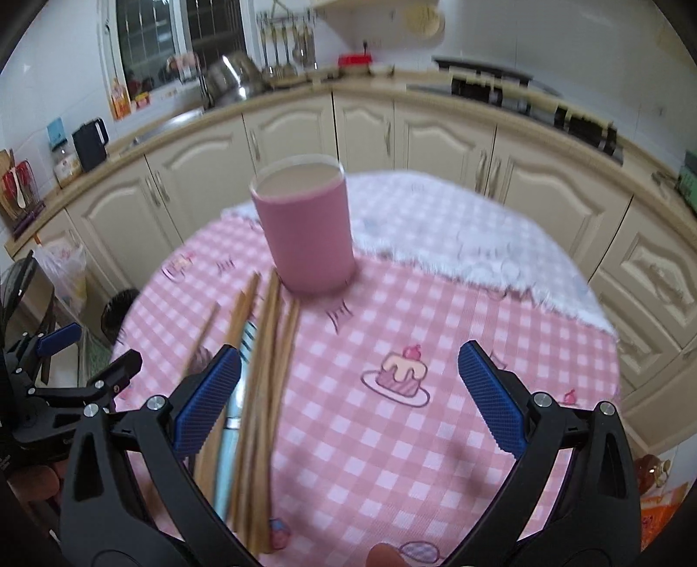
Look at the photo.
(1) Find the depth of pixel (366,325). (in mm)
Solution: It's about 234 mm away.
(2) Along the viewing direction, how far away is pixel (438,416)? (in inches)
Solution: Pixel (438,416) sits about 6.6 in away.
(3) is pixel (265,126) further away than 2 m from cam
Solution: No
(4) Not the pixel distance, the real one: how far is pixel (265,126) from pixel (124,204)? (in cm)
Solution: Just about 68.3 cm.
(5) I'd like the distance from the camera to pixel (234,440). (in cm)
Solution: About 15.7 cm.
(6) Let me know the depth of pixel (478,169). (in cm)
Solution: I'd say 68.9 cm.
